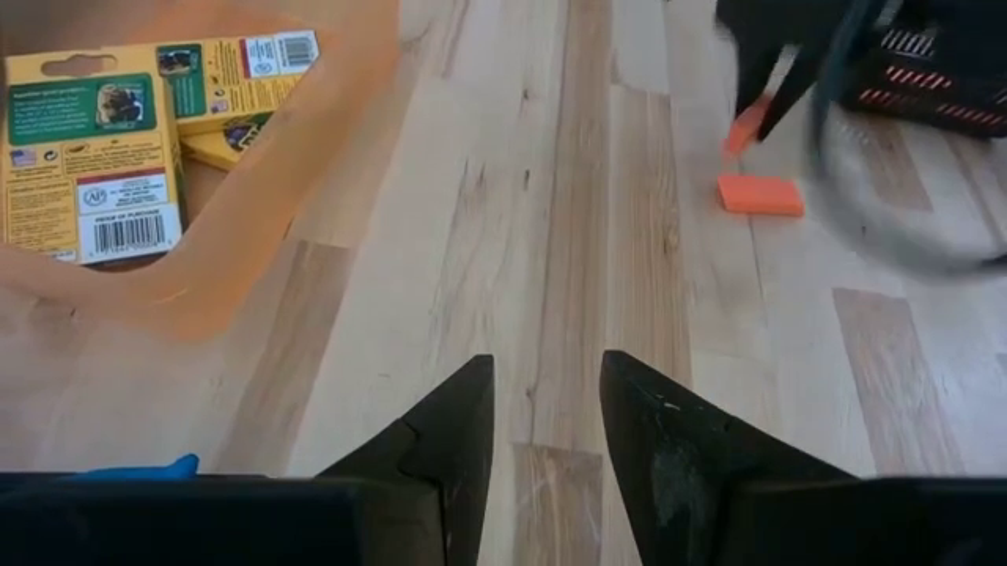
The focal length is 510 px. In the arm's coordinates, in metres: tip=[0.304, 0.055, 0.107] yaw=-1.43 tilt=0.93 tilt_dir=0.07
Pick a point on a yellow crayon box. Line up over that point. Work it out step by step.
Yellow crayon box: at (92, 151)
Where the gripper would land: (504, 495)
Error right in the picture ≈ -0.205 m
Error up in the picture ≈ 0.144 m
Picture right, in the arm's axes = (cos(yaw), sin(yaw)) = (cos(-1.43), sin(-1.43)) = (0.140, -0.990)
Picture up, in the arm's axes = (-sin(yaw), cos(yaw)) = (0.990, 0.140)
Move = error right × picture right + error up × picture up = -0.205 × (0.140, -0.990) + 0.144 × (0.990, 0.140) = (0.114, 0.223) m
Target = tip + move = (0.304, 0.055) + (0.114, 0.223) = (0.418, 0.278) m
Length of the move = √(0.114² + 0.223²) = 0.250 m
Lined up already (within 0.02 m)? 0.250 ≥ 0.02, so no
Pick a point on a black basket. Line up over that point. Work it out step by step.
Black basket: at (900, 87)
Where the gripper would land: (504, 495)
Error right in the picture ≈ 0.275 m
Error up in the picture ≈ 0.270 m
Picture right, in the arm's axes = (cos(yaw), sin(yaw)) = (cos(-1.43), sin(-1.43)) = (0.140, -0.990)
Picture up, in the arm's axes = (-sin(yaw), cos(yaw)) = (0.990, 0.140)
Move = error right × picture right + error up × picture up = 0.275 × (0.140, -0.990) + 0.270 × (0.990, 0.140) = (0.306, -0.234) m
Target = tip + move = (0.304, 0.055) + (0.306, -0.234) = (0.610, -0.179) m
Length of the move = √(0.306² + (-0.234)²) = 0.385 m
Lined up already (within 0.02 m)? 0.385 ≥ 0.02, so no
